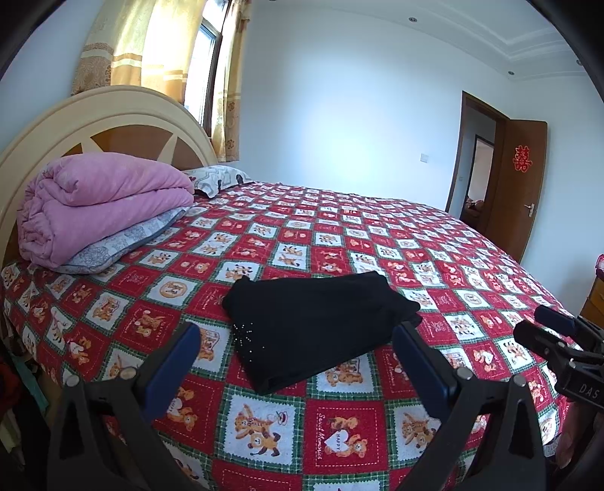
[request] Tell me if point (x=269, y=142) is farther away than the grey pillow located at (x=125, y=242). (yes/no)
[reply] Yes.
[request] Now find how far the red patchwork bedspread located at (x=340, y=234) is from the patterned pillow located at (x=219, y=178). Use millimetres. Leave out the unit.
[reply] 703
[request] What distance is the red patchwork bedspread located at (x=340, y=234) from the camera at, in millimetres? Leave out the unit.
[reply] 698
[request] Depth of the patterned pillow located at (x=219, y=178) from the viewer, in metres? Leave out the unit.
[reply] 1.054
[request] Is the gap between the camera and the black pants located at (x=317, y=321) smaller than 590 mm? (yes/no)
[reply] Yes.
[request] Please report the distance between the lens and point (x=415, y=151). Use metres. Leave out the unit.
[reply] 2.079
